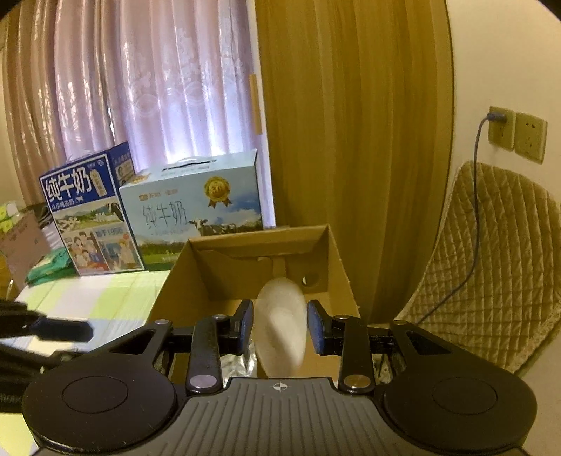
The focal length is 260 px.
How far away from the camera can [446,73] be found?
0.462m

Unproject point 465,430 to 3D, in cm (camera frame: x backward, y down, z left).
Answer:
(-3.3, 3.8, -3.8)

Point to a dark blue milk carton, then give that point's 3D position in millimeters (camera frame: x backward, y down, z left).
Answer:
(88,210), at (-441, -66, 399)

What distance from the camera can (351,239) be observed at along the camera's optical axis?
68.7 cm

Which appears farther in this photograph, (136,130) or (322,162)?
(136,130)

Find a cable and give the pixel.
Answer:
(475, 194)

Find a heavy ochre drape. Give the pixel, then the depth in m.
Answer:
(351, 140), 0.549 m

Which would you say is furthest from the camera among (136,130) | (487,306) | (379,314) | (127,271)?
(136,130)

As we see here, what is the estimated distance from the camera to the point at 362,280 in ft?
2.532

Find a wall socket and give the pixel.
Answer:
(501, 130)

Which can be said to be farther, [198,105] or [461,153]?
[198,105]

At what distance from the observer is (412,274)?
2.584 ft

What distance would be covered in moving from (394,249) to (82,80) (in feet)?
5.688

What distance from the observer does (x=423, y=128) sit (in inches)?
21.34

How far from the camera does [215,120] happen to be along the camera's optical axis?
1206 mm

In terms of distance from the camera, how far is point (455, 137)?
1.779ft

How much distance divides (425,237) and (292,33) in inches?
25.97

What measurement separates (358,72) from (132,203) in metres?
0.541

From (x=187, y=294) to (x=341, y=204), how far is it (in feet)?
1.414

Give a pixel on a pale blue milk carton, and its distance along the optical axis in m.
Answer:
(196, 214), 0.463 m

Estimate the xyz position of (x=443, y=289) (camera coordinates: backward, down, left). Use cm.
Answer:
(-58.2, 12.2, -42.7)

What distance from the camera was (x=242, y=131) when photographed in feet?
4.056

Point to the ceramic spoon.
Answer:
(281,316)
